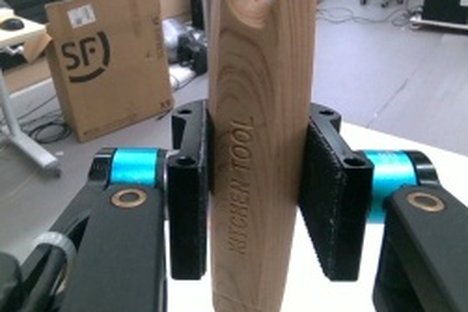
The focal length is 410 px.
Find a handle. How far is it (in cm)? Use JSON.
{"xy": [260, 28], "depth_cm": 8.4}
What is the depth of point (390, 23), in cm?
326.9
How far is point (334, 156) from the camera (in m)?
0.08
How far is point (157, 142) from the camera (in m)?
1.94
